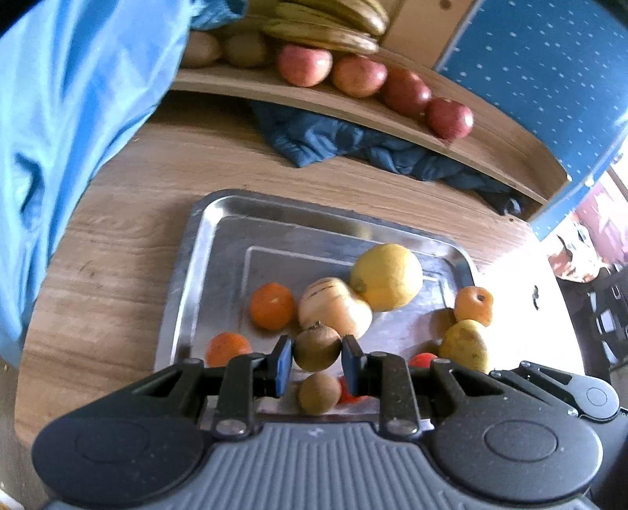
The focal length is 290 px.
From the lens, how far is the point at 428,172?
1.258 ft

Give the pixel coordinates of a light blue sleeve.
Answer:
(77, 117)

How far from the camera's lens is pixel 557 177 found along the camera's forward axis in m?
0.387

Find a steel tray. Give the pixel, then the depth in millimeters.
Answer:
[219, 250], 232 millimeters

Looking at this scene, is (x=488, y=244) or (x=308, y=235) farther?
(x=488, y=244)

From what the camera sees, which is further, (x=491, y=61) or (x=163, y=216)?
(x=491, y=61)

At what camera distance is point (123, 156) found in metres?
0.249

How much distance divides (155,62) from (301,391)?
0.325m

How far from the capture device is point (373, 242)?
29.1 cm

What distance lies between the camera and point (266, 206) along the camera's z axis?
0.843 feet

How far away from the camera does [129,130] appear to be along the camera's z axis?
0.810ft

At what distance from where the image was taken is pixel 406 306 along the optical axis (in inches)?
10.41

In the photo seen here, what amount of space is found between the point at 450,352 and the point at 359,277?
0.326 ft

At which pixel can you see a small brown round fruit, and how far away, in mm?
(317, 348), 138 mm

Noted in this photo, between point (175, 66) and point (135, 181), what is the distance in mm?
138

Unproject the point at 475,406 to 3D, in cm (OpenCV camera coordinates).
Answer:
(4.2, 3.5, 6.2)

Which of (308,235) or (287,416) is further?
(308,235)

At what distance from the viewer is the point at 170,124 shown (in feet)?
0.968

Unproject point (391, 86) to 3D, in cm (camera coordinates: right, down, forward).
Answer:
(9.8, -24.3, 31.3)

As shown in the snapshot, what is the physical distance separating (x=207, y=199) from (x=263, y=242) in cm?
6.4
